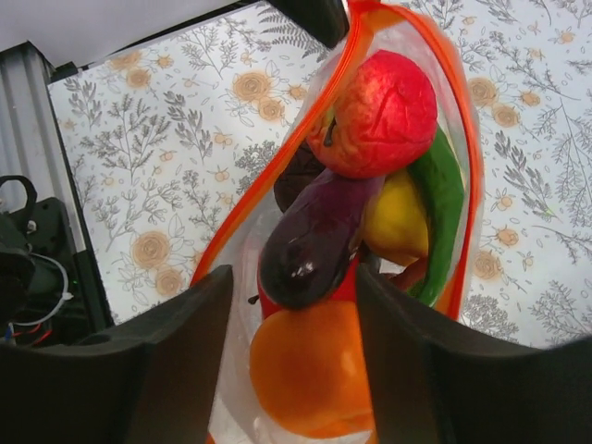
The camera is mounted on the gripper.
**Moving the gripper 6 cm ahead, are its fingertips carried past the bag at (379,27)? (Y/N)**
Y

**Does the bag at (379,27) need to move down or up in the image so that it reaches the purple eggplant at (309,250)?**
down

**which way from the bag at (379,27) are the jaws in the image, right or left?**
left

